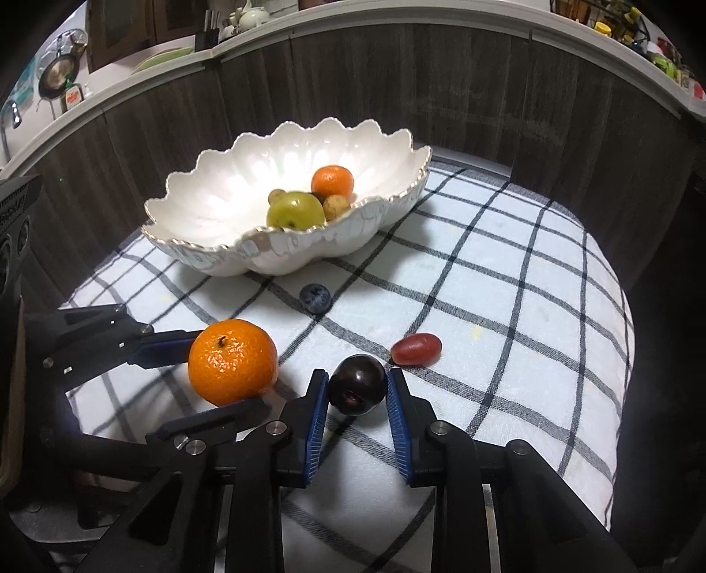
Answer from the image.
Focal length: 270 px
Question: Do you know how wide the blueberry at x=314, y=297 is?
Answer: 2.2 cm or so.

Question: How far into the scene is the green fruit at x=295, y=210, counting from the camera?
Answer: 19.4 cm.

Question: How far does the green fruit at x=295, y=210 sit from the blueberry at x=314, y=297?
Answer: Around 7.0 cm, point to point.

